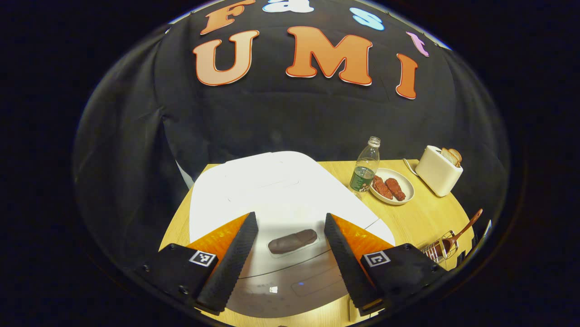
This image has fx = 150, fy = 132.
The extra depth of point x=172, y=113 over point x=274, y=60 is 121 millimetres.
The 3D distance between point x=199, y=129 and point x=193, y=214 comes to 645 millimetres.
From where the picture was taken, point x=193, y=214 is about 156 millimetres away.
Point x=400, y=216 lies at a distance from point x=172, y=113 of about 1111 millimetres.
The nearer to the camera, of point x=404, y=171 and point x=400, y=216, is point x=400, y=216.
